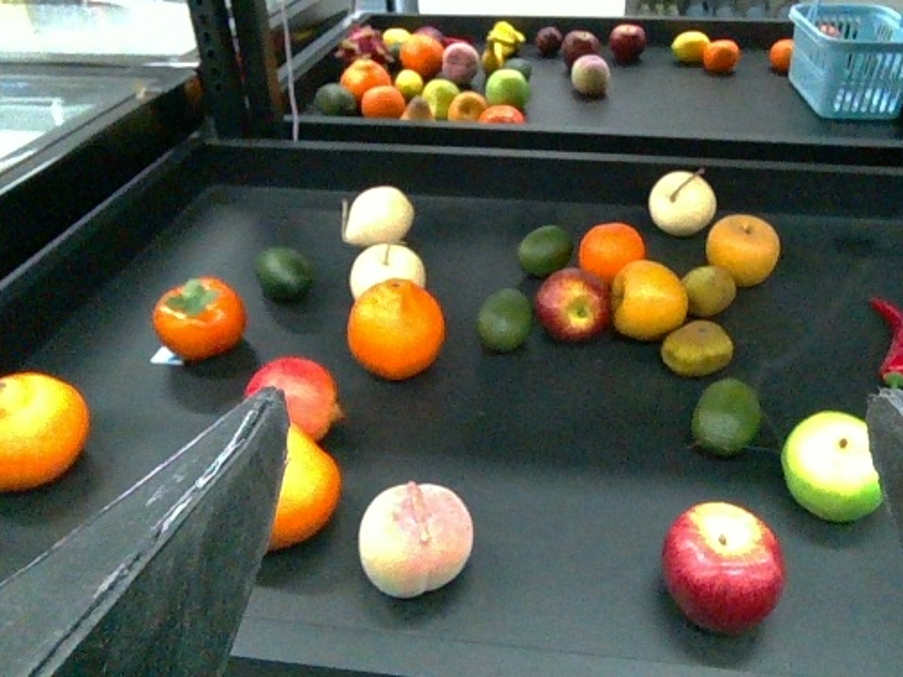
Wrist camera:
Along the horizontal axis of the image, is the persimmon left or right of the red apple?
left
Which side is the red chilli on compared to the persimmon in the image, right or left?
right
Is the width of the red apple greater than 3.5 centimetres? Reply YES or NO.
YES.
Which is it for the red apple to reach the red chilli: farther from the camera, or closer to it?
farther
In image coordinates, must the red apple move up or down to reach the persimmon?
up
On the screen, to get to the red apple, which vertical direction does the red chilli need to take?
down
